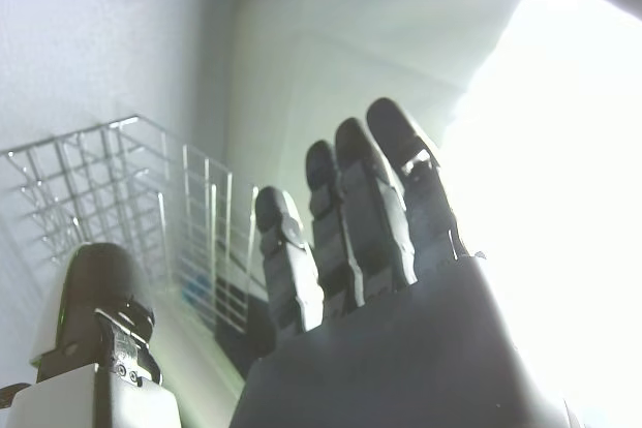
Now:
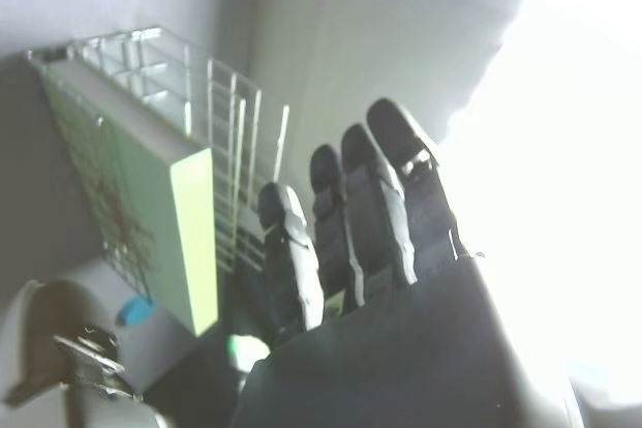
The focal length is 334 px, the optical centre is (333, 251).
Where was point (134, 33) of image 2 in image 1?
[112, 124]
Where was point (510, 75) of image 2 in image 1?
[468, 142]
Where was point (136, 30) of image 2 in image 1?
[114, 122]
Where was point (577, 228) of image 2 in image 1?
[550, 276]
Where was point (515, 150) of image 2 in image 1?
[481, 206]
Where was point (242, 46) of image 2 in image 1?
[219, 122]
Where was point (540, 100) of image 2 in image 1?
[499, 163]
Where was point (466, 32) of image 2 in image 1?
[424, 106]
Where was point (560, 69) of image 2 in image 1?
[514, 135]
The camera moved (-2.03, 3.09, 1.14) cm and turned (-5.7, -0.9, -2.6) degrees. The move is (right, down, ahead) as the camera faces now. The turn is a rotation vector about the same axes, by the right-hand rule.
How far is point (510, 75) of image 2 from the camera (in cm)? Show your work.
Same point in image 1: (468, 142)
Lens distortion: small
Without the rotation = (468, 142) rotated by (5.7, 0.9, 2.6) degrees = (485, 110)
Shift in y = 110 - 75 = 35 px
Pixels from centre = 110 - 251 = -141 px
Depth = (focal length * move down - pixels from centre * move ahead) / shift = (334 * 3.09 - (-141) * 1.14) / 35 = (1032.06 - (-160.74)) / 35 = 1192.8 / 35 = 34.1 cm
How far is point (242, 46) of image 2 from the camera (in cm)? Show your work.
Same point in image 1: (219, 122)
Lens distortion: small
Without the rotation = (219, 122) rotated by (5.7, 0.9, 2.6) degrees = (227, 78)
Shift in y = 78 - 46 = 32 px
Pixels from centre = 78 - 251 = -173 px
Depth = (focal length * move down - pixels from centre * move ahead) / shift = (334 * 3.09 - (-173) * 1.14) / 32 = (1032.06 - (-197.22)) / 32 = 1229.28 / 32 = 38.4 cm
